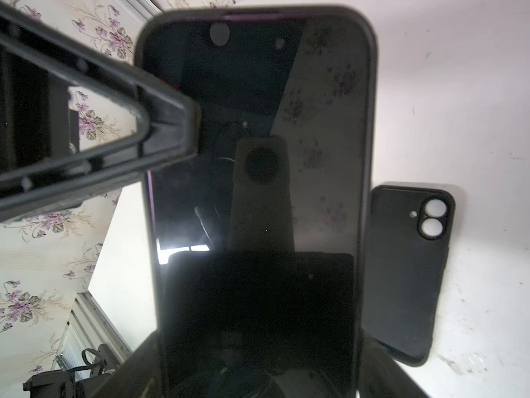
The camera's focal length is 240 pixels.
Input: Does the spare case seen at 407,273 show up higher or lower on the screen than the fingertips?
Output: The spare case seen at 407,273 is higher in the image.
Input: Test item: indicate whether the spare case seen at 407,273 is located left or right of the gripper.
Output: Hmm, right.
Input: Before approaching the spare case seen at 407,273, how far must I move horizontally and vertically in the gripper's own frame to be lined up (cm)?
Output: Shift 14.4 centimeters to the right and 6.4 centimeters down.
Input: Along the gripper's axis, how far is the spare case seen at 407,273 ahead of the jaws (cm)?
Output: That'd be 11.5 centimeters.
